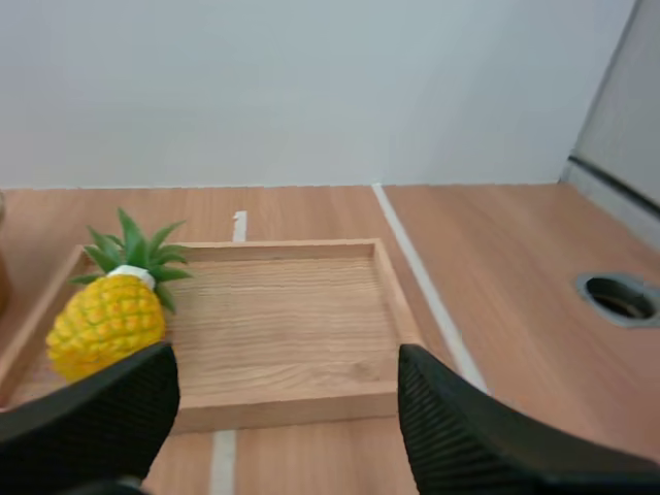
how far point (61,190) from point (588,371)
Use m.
Around 0.542 meters
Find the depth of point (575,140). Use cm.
Around 51.3 centimeters
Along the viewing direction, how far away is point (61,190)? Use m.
Around 0.450 meters
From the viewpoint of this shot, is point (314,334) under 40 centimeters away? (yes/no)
Yes
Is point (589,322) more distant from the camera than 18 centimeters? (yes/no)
Yes
